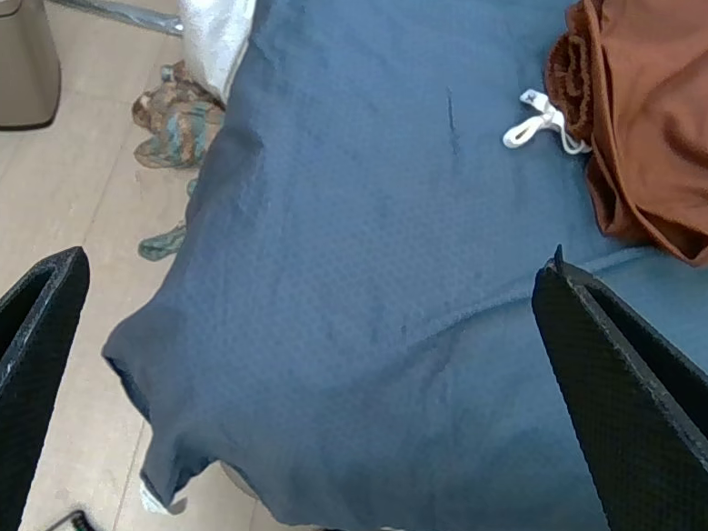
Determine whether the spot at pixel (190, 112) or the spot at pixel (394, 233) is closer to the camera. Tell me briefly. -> I'd say the spot at pixel (394, 233).
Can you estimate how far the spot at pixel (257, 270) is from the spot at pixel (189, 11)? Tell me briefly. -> Just about 63 cm.
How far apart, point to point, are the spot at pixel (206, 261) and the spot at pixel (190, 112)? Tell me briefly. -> I'd say 67 cm.
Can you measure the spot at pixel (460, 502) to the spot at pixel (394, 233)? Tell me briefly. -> Estimated: 19 cm.
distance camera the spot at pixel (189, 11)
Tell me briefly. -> About 87 cm from the camera.
